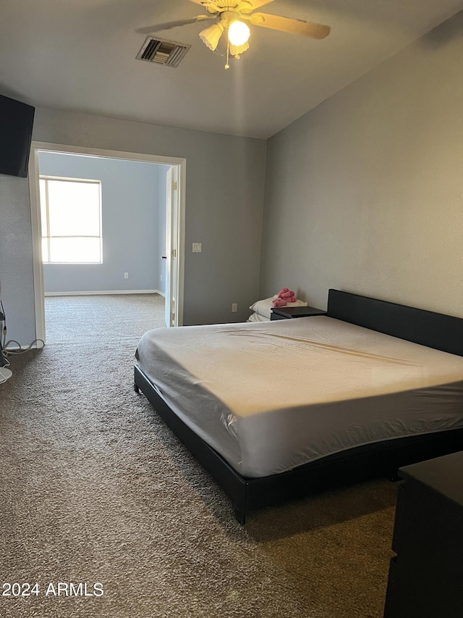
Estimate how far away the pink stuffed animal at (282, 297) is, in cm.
468.0
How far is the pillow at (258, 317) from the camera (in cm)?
504.1
